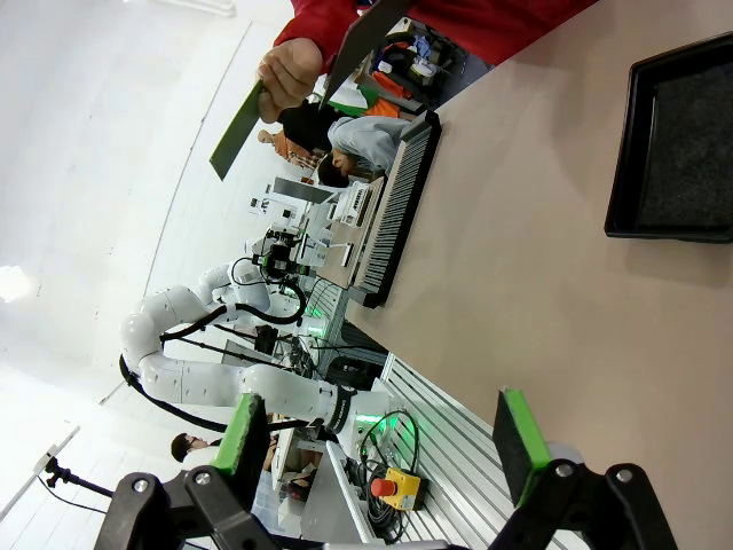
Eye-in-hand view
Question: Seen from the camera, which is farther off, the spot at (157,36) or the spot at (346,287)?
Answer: The farther one is the spot at (157,36).

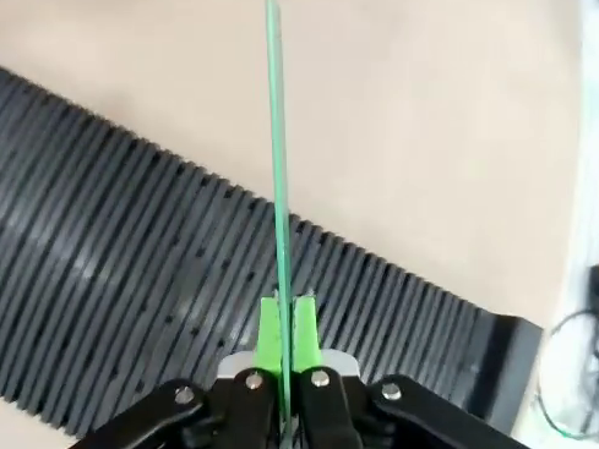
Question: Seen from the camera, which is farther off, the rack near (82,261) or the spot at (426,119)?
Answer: The farther one is the spot at (426,119).

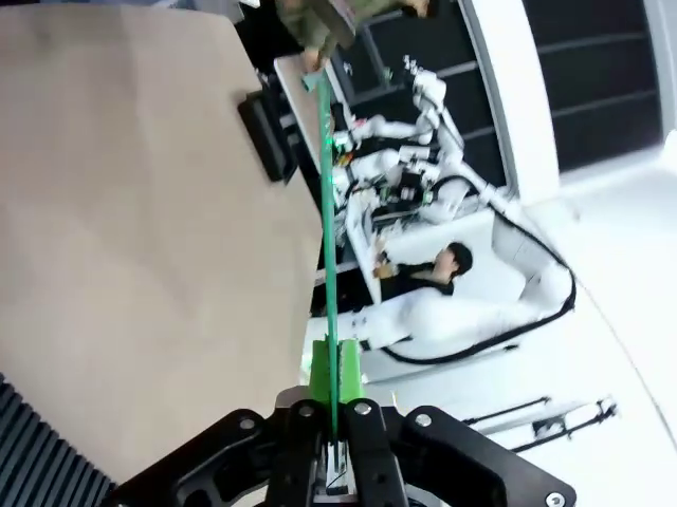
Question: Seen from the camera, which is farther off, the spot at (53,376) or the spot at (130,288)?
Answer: The farther one is the spot at (130,288).

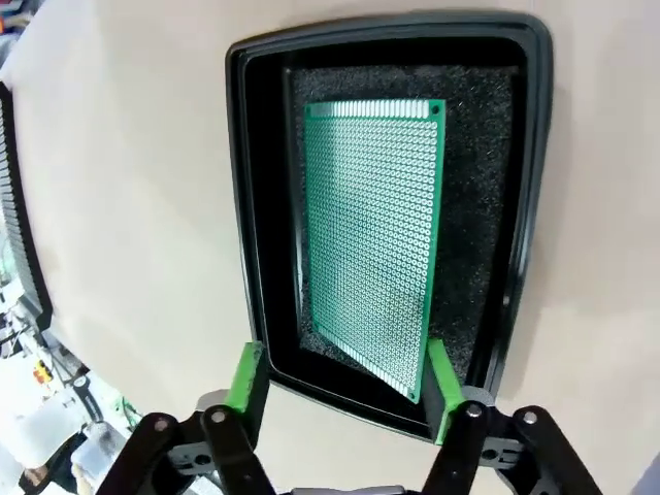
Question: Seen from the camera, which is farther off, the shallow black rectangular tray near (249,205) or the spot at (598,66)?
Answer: The farther one is the shallow black rectangular tray near (249,205).

